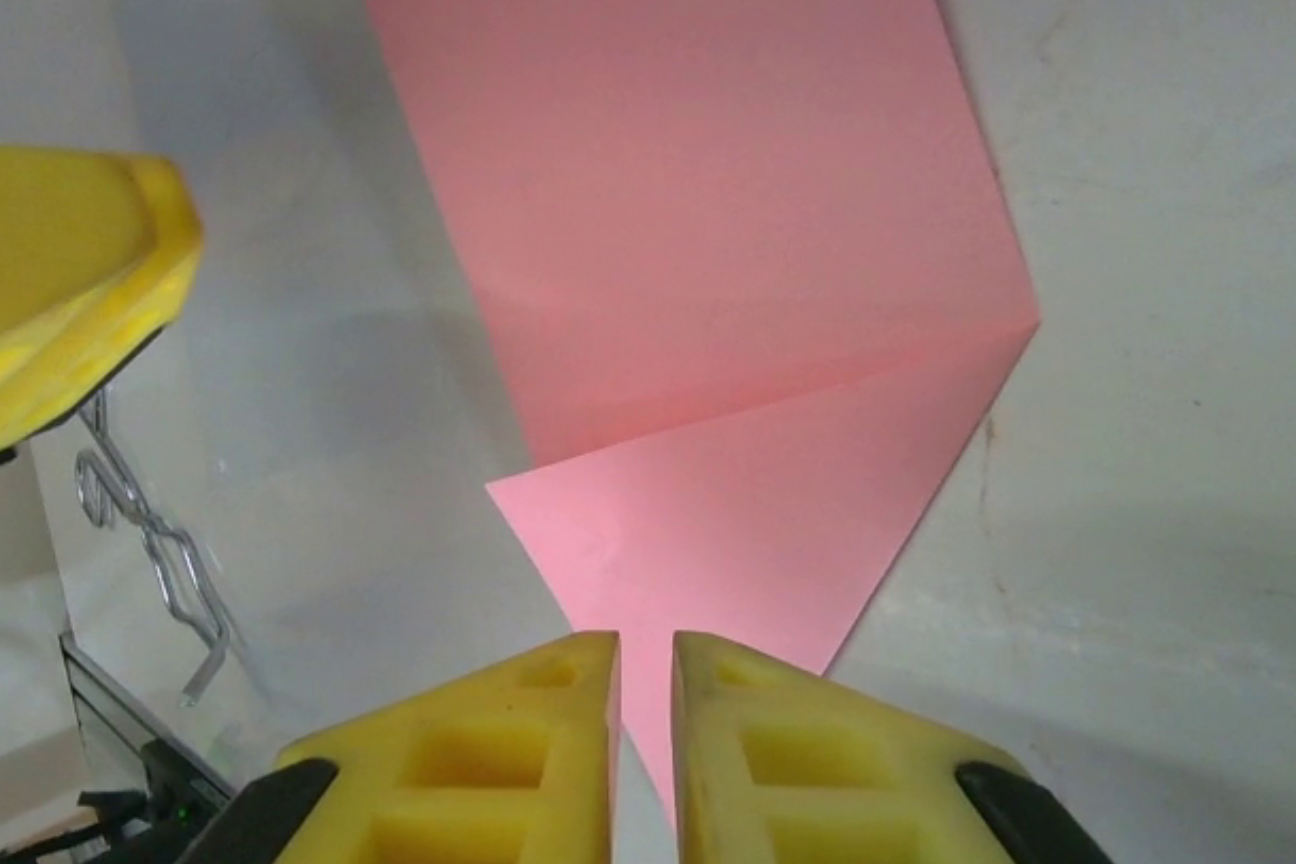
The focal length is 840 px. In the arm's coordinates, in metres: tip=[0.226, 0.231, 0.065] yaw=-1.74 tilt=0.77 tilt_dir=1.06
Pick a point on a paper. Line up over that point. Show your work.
Paper: at (677, 79)
Where the gripper would land: (876, 529)
Gap right in the image ~ -0.042 m
Gap up in the image ~ 0.071 m
Image right, in the arm's axes = (cos(yaw), sin(yaw)) = (cos(-1.74), sin(-1.74)) = (-0.168, -0.986)
Image up, in the arm's axes = (-sin(yaw), cos(yaw)) = (0.986, -0.168)
Move = gap right * image right + gap up * image up = -0.042 * (-0.168, -0.986) + 0.071 * (0.986, -0.168) = (0.077, 0.029) m
Goal = tip + move = (0.226, 0.231) + (0.077, 0.029) = (0.303, 0.260) m
Length of the move = sqrt(0.077**2 + 0.029**2) = 0.082 m
Lined up to begin with (within 0.02 m)? 0.082 >= 0.02, so no
